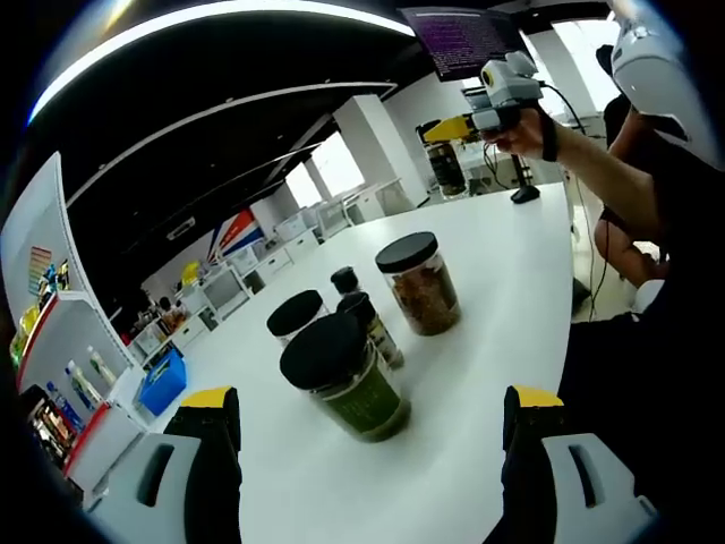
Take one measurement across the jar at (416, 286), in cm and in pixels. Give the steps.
True size ≈ 7.5 cm
Edges: (396, 297), (448, 271)
Size in pixels = √((448 − 396)² + (297 − 271)²) = 58 px
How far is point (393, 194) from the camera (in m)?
3.928
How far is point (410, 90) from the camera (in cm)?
394.0
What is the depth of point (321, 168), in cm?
563.0
